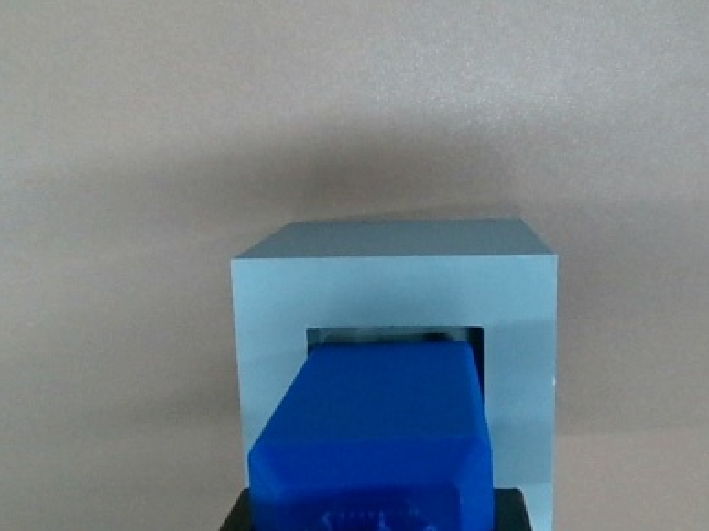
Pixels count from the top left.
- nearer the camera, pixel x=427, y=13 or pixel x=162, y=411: Pixel x=427, y=13.
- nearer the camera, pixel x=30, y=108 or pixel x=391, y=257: Pixel x=391, y=257.
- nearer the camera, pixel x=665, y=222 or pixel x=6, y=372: Pixel x=665, y=222.
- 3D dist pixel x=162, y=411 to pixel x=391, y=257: 15 cm.
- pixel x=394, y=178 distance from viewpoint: 27 cm.
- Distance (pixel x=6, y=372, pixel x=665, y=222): 27 cm.
